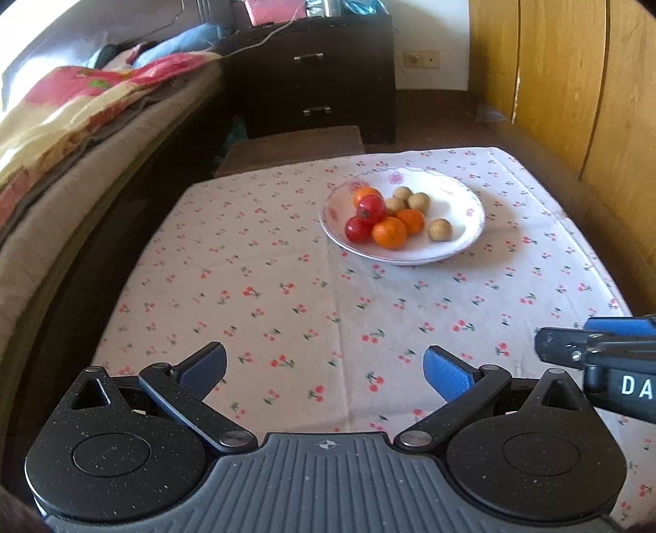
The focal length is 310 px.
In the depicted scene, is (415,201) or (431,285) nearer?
(431,285)

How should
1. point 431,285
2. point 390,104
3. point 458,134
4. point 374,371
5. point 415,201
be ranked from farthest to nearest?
point 458,134 → point 390,104 → point 415,201 → point 431,285 → point 374,371

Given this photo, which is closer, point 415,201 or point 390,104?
point 415,201

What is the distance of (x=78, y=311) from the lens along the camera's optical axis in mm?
283

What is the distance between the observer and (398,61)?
1.140 metres

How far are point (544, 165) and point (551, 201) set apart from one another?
66.0cm

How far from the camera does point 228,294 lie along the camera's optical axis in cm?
31.5

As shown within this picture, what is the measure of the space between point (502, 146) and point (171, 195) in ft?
3.877

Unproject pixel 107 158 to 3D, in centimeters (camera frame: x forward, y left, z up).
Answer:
(35.0, 33.2, 17.9)

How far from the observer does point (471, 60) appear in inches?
41.34

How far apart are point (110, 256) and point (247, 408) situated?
30.4 cm

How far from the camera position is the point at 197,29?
0.737 meters

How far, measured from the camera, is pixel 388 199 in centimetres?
35.1

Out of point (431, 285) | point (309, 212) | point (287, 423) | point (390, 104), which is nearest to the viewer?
point (287, 423)

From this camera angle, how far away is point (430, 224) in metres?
0.343

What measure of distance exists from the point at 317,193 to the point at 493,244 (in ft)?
0.842

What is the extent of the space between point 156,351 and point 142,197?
309mm

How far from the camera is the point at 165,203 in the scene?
20.44 inches

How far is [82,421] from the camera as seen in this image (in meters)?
0.053

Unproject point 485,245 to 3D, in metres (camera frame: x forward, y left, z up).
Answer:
(0.318, -0.182, 0.037)

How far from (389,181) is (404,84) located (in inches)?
46.20

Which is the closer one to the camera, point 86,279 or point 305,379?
point 305,379

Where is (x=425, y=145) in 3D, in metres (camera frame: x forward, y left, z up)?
(1.048, -0.373, 0.501)
